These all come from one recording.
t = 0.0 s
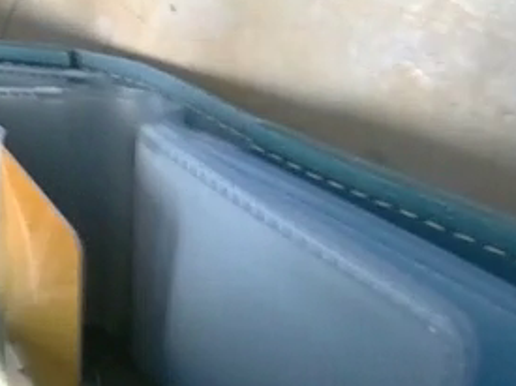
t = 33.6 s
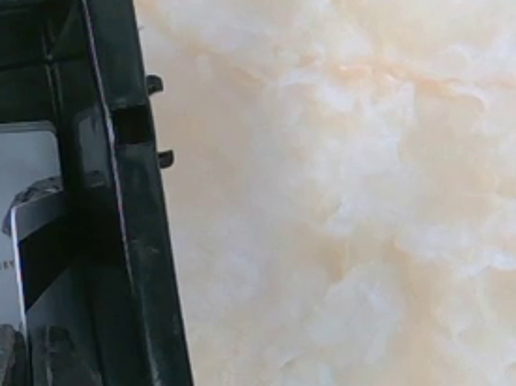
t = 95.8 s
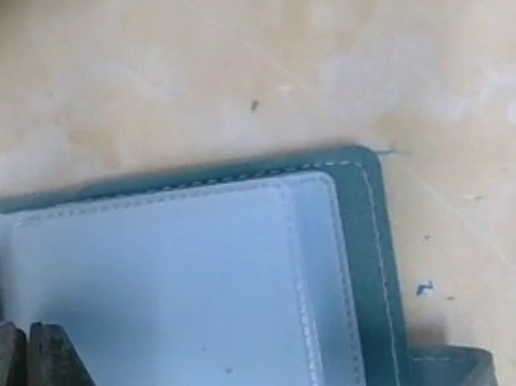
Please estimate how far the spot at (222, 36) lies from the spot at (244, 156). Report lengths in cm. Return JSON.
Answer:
{"value_cm": 2.4}
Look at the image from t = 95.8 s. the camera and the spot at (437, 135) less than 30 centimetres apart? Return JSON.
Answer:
{"value": true}
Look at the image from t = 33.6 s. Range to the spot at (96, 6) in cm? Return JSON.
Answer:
{"value_cm": 14.5}
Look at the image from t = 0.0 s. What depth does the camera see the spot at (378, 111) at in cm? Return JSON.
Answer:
{"value_cm": 9.6}
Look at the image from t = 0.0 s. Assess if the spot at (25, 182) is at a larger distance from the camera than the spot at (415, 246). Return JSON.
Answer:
{"value": true}
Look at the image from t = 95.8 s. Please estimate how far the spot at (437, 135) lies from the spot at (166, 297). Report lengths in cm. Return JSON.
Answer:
{"value_cm": 6.3}
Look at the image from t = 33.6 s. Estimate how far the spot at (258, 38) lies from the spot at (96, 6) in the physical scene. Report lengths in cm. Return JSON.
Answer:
{"value_cm": 10.0}
